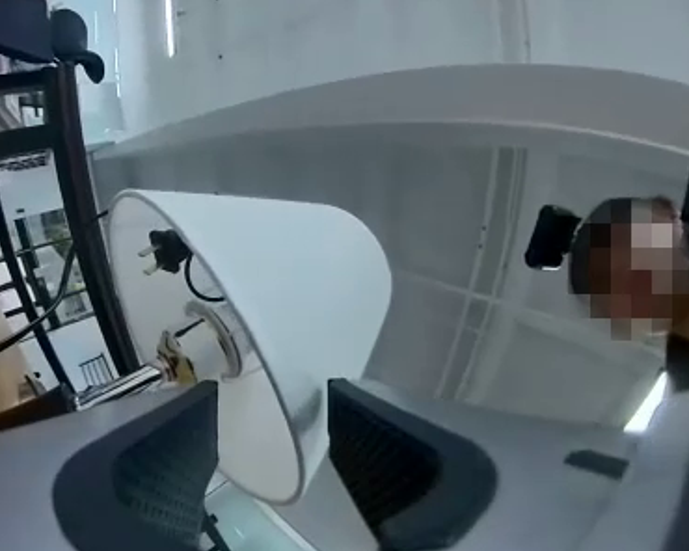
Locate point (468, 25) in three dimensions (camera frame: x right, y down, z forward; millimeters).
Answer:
(1143, -1957, 1806)

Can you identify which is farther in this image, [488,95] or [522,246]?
[522,246]

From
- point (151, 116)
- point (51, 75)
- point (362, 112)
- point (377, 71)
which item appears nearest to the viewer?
point (51, 75)

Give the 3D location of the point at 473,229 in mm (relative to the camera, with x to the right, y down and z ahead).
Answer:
(1111, -367, 2398)

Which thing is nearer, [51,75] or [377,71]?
[51,75]

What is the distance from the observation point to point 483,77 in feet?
3.035

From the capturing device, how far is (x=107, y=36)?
273.5 centimetres

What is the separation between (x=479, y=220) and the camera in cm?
233.3

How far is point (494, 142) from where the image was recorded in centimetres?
173.9

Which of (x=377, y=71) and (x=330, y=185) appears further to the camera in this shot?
(x=330, y=185)

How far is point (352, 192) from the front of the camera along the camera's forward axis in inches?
118.81

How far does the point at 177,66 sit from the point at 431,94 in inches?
214.37

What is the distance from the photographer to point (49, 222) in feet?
14.893

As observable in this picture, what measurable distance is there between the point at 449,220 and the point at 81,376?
342.00 inches

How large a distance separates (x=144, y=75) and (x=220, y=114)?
4.041 meters

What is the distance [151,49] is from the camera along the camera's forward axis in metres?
3.361

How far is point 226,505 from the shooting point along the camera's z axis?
509.8 centimetres

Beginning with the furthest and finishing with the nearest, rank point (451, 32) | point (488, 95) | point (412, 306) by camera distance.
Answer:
1. point (412, 306)
2. point (451, 32)
3. point (488, 95)

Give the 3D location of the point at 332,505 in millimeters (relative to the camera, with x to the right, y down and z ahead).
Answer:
(9, 4132, 4451)

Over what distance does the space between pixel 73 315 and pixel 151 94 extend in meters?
6.679

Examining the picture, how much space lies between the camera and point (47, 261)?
472.6cm

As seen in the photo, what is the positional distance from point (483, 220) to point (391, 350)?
1852mm

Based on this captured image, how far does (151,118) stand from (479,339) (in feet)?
20.556
